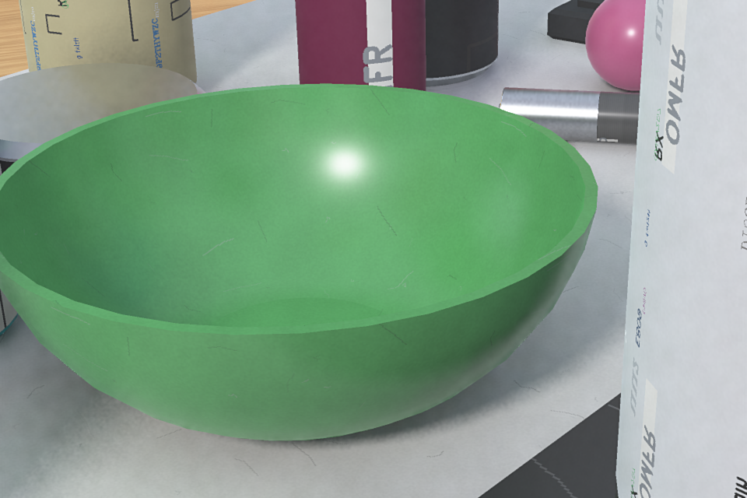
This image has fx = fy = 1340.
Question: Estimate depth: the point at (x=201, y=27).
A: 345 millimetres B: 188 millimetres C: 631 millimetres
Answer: C

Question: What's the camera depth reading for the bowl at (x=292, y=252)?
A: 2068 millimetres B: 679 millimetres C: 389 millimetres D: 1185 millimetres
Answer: C

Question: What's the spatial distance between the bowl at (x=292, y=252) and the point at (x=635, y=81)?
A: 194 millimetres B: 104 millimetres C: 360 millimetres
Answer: A

